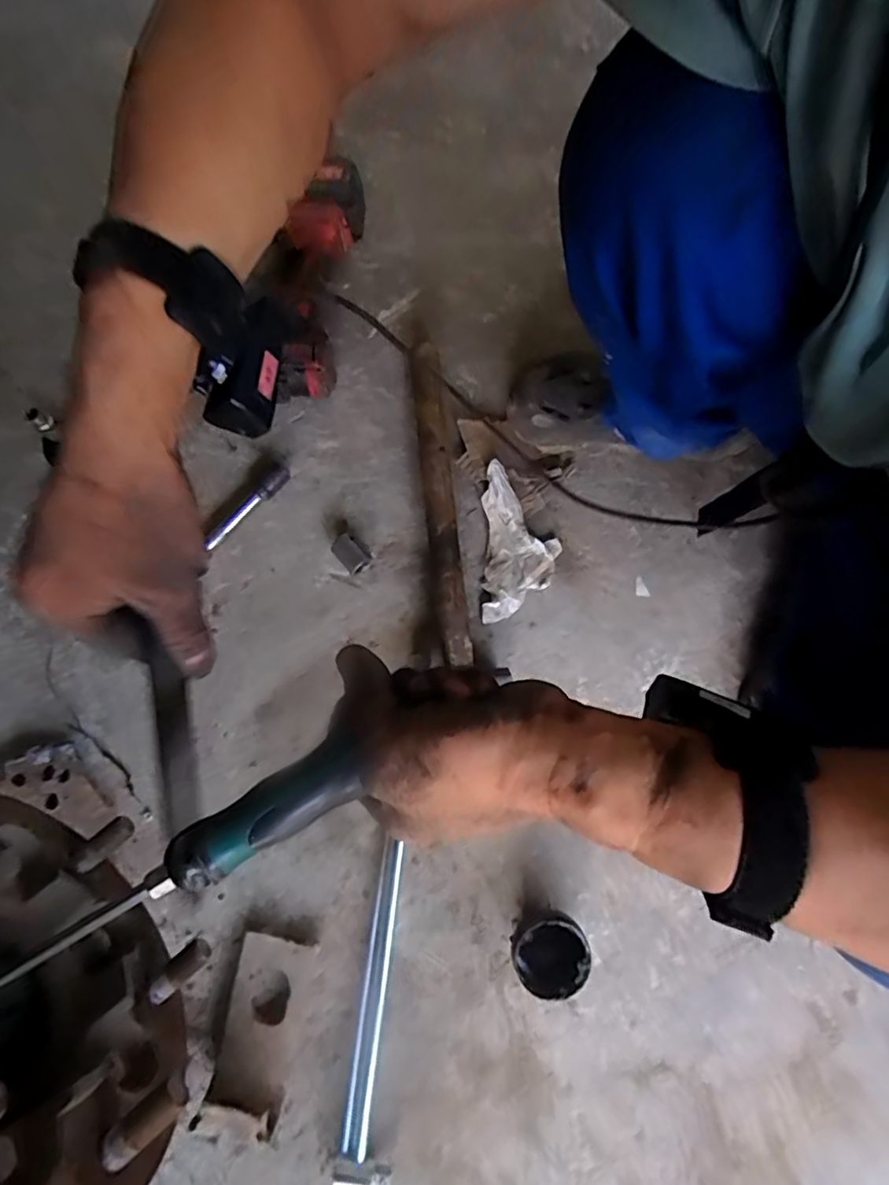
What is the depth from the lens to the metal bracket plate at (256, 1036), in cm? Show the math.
Opposite edges: (287, 938), (233, 1141)
Actual size across the view ≈ 19.2 cm
Size in pixels = √((287 − 233)² + (1141 − 938)²) = 210 px
Focal length ≈ 580 px
Distance from the camera = focal length × actual size ÷ size in pixels = 580 × 19.2 ÷ 210 = 53.0 cm
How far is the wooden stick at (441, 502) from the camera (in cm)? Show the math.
Opposite edges: (423, 341), (457, 667)
Actual size across the view ≈ 35.5 cm
Size in pixels = √((457 − 423)² + (667 − 341)²) = 328 px
Distance from the camera = focal length × actual size ÷ size in pixels = 580 × 35.5 ÷ 328 = 62.8 cm
